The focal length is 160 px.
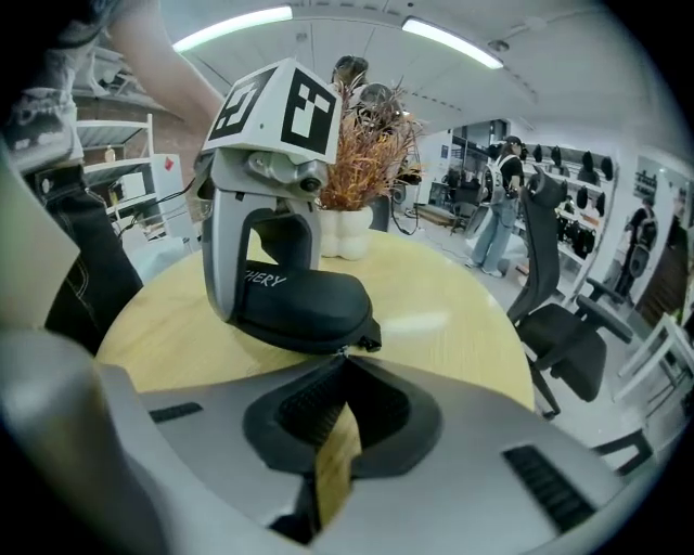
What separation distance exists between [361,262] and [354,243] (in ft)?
0.118

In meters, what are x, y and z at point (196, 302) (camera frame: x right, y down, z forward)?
(-0.204, 0.039, 0.174)

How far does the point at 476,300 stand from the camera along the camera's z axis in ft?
0.605

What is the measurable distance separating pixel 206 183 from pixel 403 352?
21.9 cm

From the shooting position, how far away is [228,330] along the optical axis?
145 millimetres

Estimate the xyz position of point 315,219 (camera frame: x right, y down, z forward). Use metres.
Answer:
(-0.035, -0.060, 0.172)

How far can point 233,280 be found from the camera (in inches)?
4.51

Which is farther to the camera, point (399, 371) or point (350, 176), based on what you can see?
point (350, 176)

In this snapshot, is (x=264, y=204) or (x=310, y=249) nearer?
(x=264, y=204)

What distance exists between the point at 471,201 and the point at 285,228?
164.17 inches

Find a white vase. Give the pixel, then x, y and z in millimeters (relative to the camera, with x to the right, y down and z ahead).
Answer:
[341, 234], at (-8, -60, 240)

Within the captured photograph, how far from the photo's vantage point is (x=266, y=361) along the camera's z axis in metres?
0.122

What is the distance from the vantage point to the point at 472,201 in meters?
2.855

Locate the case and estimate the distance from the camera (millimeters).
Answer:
(299, 304), 116 millimeters

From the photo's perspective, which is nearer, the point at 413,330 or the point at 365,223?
the point at 413,330

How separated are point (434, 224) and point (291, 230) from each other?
13.449 feet

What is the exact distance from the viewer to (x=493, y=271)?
68.74 inches

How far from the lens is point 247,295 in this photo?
0.399 feet

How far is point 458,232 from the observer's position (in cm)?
313.4
